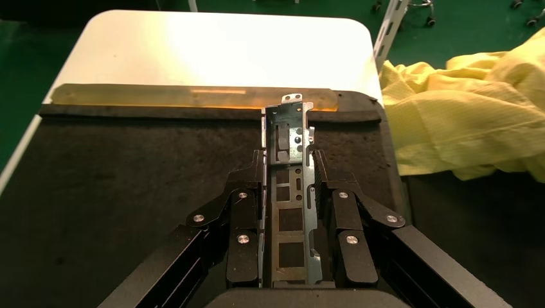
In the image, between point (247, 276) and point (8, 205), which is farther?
point (8, 205)

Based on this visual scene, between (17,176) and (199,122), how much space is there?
0.818 feet

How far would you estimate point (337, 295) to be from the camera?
0.063 meters

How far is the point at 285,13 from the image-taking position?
1.906 metres

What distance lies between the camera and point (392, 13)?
48.9 centimetres

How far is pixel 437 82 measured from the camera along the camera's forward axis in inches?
20.98

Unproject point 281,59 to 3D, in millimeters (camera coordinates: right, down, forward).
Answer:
(13, -183, 528)

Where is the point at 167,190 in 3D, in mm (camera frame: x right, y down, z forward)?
(-140, 44, 368)

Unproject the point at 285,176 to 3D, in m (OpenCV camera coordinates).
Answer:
(0.006, 0.010, 0.148)

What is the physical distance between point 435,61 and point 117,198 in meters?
1.860

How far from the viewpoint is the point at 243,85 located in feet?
1.607

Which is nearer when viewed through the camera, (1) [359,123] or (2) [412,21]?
(1) [359,123]

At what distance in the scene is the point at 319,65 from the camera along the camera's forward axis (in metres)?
0.524

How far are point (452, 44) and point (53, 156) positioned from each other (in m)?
2.095

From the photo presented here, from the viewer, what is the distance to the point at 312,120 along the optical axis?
419mm

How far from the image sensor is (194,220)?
9.7 cm

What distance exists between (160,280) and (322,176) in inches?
2.91

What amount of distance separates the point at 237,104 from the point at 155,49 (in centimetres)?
23.3

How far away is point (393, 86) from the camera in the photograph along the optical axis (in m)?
0.524

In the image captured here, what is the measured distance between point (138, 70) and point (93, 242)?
1.030ft

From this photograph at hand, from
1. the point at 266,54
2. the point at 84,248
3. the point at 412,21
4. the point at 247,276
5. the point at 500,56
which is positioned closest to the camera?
the point at 247,276

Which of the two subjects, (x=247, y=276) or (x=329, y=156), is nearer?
(x=247, y=276)

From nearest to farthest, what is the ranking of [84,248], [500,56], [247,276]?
[247,276]
[84,248]
[500,56]
